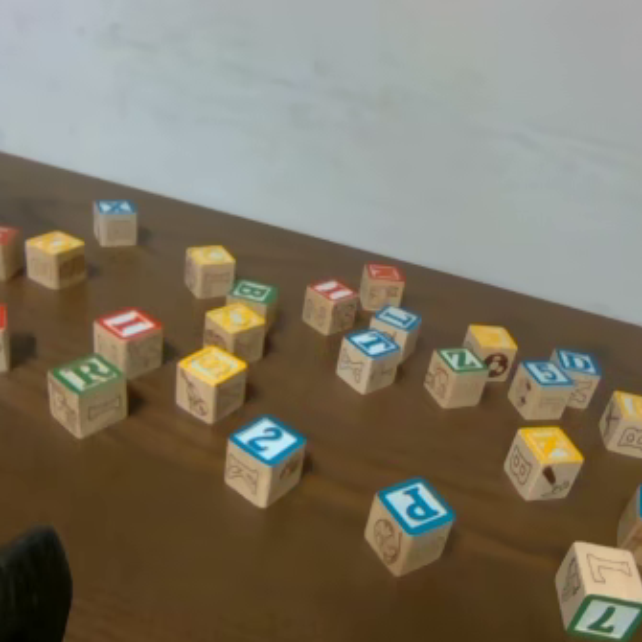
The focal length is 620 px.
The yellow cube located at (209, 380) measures 4.2cm across.
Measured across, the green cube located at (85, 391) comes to 4.6cm.
